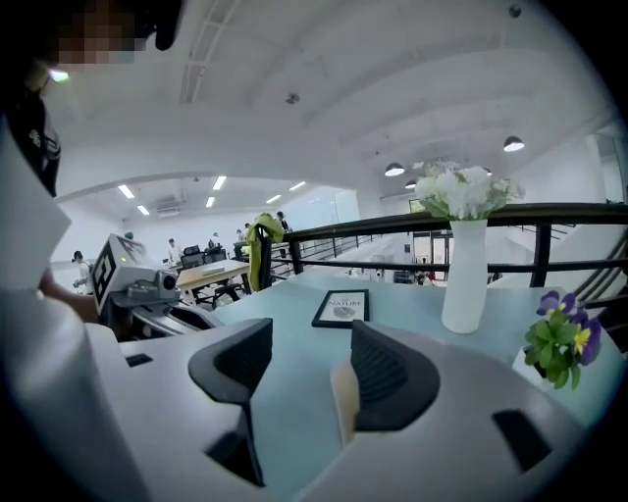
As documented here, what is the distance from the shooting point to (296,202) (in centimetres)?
602.5

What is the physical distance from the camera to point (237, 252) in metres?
2.225

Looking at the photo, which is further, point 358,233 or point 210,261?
point 210,261

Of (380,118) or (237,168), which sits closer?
(237,168)

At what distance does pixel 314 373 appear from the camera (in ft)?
0.746

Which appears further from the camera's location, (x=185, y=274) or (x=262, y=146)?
(x=262, y=146)

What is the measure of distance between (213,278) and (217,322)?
1.429 meters

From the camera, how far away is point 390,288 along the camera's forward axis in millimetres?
497

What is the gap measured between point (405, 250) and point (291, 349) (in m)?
6.274

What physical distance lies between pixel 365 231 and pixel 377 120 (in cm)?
378.4

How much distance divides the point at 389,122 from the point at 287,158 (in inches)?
104.89

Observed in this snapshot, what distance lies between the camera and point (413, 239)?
5392 millimetres

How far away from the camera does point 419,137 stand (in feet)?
9.507

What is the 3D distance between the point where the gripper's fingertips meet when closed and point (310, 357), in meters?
0.240

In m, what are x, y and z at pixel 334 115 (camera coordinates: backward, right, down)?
(-2.521, 0.429, -2.823)

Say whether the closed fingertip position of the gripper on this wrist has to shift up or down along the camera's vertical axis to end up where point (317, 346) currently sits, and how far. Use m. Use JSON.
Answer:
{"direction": "down", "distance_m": 0.170}

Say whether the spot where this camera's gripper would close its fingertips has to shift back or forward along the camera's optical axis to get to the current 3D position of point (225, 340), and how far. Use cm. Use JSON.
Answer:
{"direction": "back", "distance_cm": 5.3}

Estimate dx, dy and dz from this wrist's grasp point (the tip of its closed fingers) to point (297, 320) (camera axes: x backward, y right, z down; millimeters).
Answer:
(-309, -41, 164)

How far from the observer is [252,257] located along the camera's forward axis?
1.030m

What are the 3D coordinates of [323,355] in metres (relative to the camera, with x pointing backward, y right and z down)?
(-0.269, 0.020, 0.225)

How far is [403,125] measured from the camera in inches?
107.82

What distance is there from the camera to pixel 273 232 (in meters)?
1.071

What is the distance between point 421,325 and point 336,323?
0.698ft

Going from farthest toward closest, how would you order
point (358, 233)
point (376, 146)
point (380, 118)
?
point (376, 146) > point (380, 118) > point (358, 233)

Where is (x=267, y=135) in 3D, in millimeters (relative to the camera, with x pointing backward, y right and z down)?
(-2319, -869, -2093)

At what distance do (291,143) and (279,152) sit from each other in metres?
0.366

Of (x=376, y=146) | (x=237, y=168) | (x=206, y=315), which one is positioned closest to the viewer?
(x=206, y=315)
